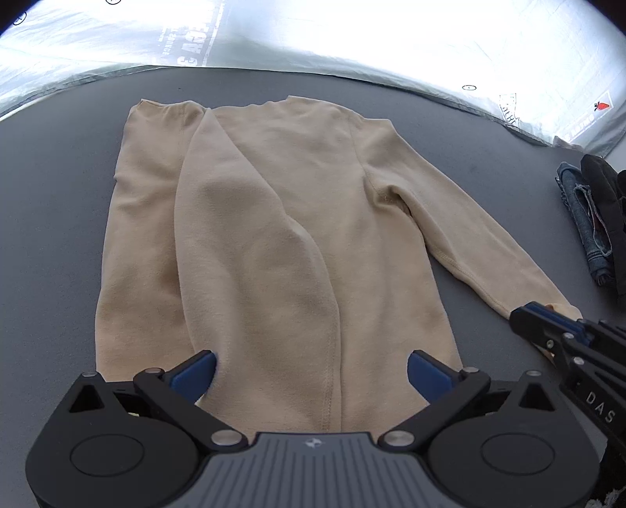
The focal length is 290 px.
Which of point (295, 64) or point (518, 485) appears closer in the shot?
point (518, 485)

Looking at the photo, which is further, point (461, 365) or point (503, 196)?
point (503, 196)

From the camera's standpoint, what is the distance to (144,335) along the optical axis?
0.151 meters

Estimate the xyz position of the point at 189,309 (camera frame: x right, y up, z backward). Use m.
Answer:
(-0.068, -0.013, -0.153)

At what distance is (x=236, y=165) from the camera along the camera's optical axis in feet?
0.650

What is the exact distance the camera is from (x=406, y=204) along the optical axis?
24.2cm

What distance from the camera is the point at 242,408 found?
0.151 metres

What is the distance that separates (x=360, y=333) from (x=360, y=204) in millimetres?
111

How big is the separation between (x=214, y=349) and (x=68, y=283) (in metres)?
0.141

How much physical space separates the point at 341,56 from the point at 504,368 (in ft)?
1.499

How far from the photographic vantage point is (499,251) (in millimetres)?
268

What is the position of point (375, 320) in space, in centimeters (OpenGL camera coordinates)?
(4.3, -2.4, -19.9)

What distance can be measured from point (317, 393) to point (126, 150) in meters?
0.262

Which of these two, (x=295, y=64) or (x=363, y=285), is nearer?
(x=363, y=285)

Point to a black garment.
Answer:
(610, 195)

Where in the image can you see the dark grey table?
(59, 203)

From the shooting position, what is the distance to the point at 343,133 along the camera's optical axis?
289 millimetres

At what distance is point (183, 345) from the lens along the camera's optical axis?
0.159m

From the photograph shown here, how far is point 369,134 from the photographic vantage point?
0.289 metres
